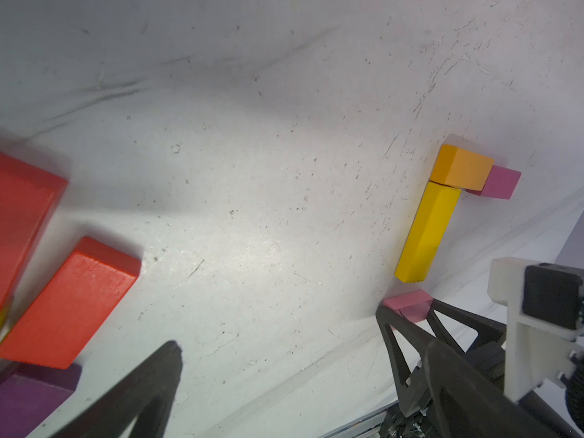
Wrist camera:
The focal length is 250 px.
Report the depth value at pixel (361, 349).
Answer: about 10.5 inches
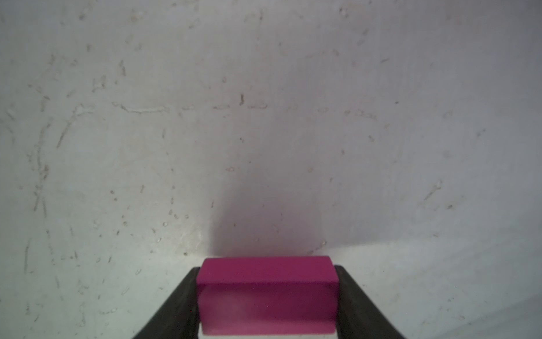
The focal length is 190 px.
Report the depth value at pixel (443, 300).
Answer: about 5.0 inches
